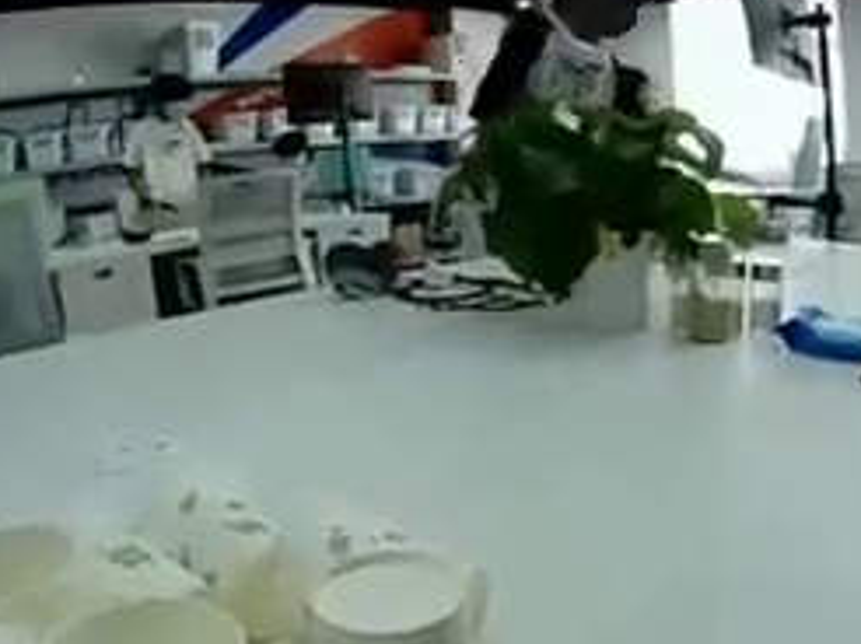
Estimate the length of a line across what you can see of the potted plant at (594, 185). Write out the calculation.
Physical size ≈ 27.7 cm
Endpoints: (511, 113), (680, 261)
Apparent size = √((680 - 511)² + (261 - 113)²) = 225 px
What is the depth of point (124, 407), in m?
0.741
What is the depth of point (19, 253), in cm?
142.9
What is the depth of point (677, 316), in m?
0.880
